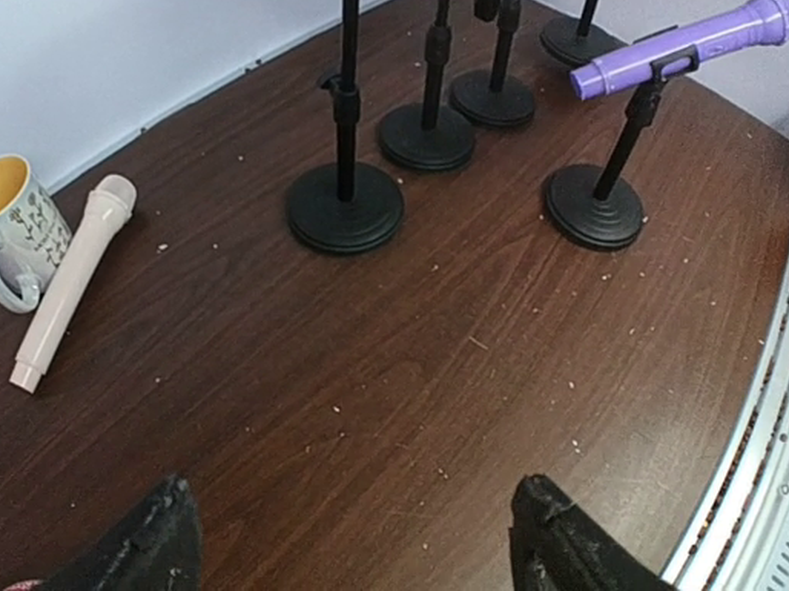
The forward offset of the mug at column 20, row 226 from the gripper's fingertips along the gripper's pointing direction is 0.293 m.
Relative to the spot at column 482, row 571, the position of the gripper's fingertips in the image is higher.
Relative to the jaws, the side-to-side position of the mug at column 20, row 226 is 0.291 m to the left.
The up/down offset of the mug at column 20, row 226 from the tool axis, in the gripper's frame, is 0.064 m down.
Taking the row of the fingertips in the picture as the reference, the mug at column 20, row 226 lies above it.
